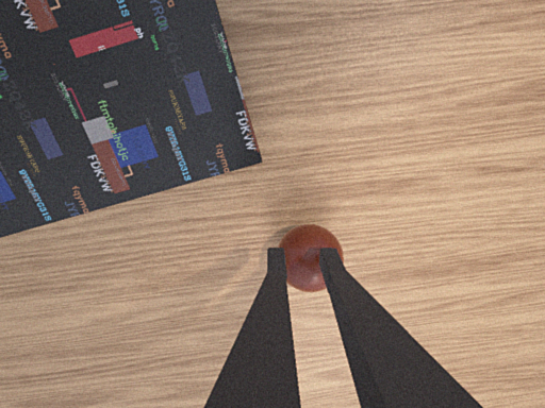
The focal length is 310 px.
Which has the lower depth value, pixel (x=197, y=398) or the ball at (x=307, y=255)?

The ball at (x=307, y=255)

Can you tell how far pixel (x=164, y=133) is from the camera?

Approximately 7.1 inches

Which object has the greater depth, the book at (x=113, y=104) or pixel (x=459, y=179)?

Pixel (x=459, y=179)

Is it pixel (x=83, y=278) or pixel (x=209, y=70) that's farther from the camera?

Pixel (x=83, y=278)

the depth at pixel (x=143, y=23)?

Approximately 6.4 inches

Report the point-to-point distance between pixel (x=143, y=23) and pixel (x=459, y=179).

Approximately 8.4 inches

